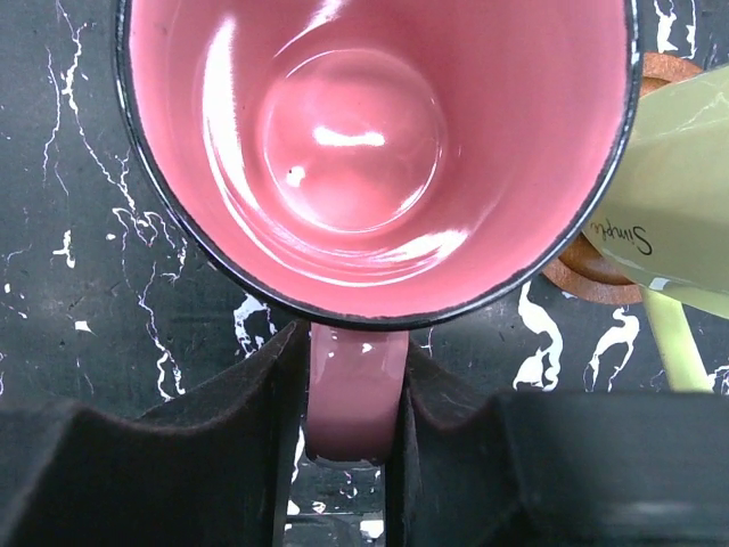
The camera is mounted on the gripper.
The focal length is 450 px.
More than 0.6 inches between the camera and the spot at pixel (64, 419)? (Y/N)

Y.

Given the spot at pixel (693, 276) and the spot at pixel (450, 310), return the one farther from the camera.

The spot at pixel (693, 276).

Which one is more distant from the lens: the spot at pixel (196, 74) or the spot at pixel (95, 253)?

The spot at pixel (95, 253).

